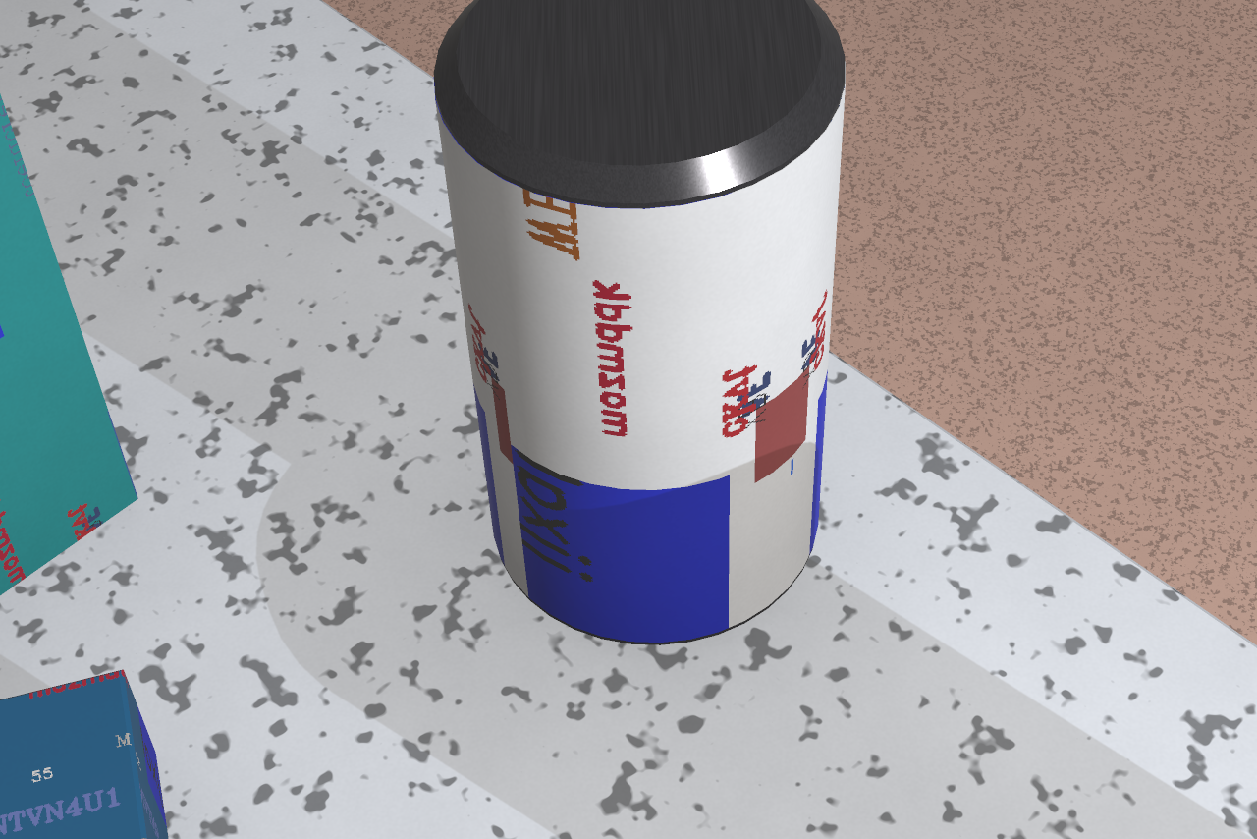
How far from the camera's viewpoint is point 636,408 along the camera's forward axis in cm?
33.3

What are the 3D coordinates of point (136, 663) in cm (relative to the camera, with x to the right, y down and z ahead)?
(-9.6, 4.8, 39.0)

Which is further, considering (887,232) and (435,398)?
(887,232)

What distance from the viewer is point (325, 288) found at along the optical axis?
45.8cm

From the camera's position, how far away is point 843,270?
131.6 cm

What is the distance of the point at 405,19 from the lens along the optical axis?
1.510 m

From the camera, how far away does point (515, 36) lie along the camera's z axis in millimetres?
320

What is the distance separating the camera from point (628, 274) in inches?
12.19

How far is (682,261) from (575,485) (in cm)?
6.0

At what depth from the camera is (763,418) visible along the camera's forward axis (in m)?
0.345

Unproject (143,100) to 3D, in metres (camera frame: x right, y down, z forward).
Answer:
(-0.122, -0.080, 0.505)

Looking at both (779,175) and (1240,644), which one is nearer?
(779,175)

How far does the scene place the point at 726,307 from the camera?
0.319 metres

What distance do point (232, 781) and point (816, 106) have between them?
167 millimetres

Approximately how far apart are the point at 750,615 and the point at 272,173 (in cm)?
17.7

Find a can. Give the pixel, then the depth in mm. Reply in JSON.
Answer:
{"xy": [646, 296], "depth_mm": 313}

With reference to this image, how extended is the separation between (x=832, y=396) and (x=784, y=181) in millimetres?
130

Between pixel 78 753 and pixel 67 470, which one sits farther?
pixel 67 470
